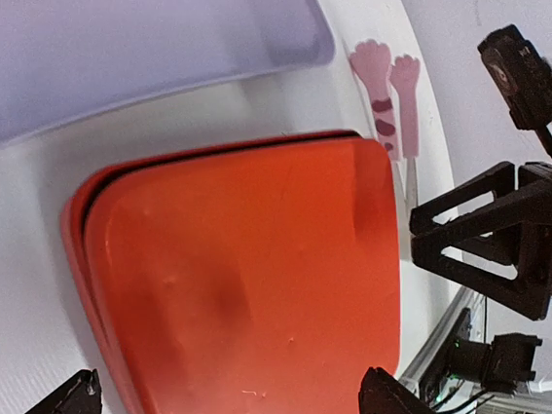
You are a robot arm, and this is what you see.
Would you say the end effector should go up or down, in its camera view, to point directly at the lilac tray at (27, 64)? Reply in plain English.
In my own camera frame, to point at the lilac tray I have to go up.
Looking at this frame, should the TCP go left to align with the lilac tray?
yes
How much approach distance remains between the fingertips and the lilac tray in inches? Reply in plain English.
Projected onto the approach axis, the distance from the fingertips to the lilac tray comes to 3.9 inches.
